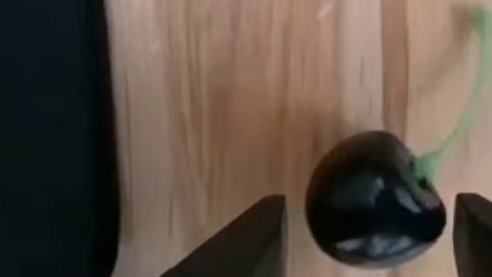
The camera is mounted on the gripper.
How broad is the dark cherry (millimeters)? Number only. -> 22
